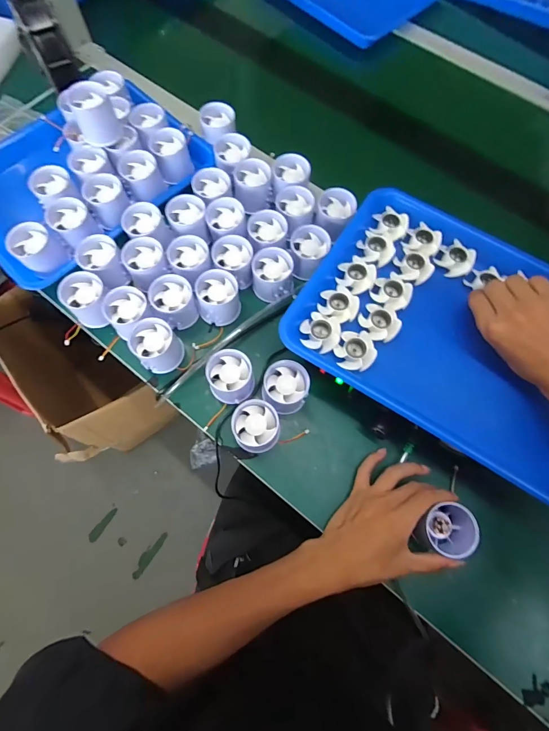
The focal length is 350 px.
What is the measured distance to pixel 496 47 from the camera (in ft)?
2.230

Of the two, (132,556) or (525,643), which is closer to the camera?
(525,643)

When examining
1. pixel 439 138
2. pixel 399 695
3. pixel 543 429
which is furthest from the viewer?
pixel 439 138

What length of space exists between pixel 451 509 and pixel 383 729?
0.298 meters

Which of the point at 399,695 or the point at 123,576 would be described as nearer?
the point at 399,695

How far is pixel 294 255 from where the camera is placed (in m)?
0.459

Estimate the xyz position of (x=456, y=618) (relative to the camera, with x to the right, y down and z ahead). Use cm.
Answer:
(19.7, 27.3, 37.8)

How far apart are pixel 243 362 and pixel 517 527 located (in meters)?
0.369

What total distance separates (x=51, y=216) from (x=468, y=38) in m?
0.850

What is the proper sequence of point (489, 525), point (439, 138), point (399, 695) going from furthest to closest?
point (439, 138) → point (399, 695) → point (489, 525)

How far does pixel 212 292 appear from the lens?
44.3 centimetres

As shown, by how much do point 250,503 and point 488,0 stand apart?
104.4 centimetres

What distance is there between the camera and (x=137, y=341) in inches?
16.68

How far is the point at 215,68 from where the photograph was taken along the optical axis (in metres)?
0.917

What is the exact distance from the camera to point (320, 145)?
33.44 inches

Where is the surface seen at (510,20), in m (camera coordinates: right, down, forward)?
(0.452, -0.661, 0.669)

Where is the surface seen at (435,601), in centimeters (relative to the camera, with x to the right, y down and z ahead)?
(17.6, 25.7, 38.1)

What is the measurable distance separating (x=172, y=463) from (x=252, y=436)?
810mm

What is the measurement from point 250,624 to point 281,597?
0.122 feet

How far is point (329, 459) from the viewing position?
421 millimetres

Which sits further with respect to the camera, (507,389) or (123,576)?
(123,576)

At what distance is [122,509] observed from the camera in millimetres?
1061

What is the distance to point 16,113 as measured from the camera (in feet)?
1.900
